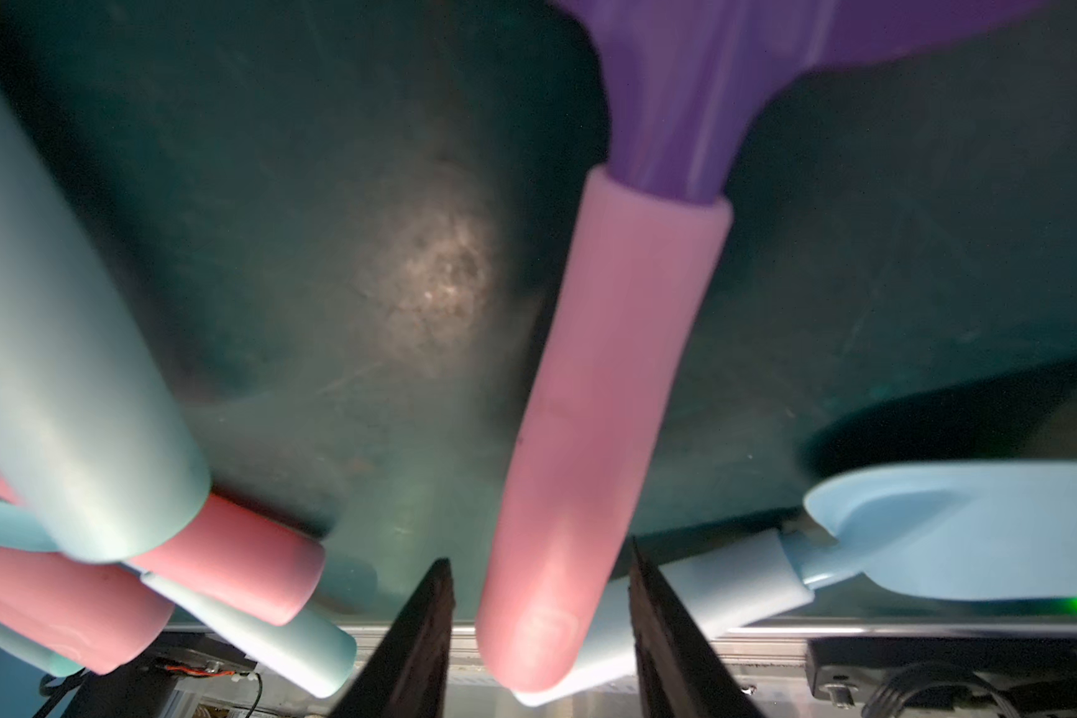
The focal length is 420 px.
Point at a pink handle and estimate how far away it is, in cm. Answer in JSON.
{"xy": [647, 244], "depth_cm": 5.0}
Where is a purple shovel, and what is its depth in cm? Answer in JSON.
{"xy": [696, 60], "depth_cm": 4.2}
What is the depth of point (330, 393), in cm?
9.6
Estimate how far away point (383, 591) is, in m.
0.189
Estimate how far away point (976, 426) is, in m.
0.084
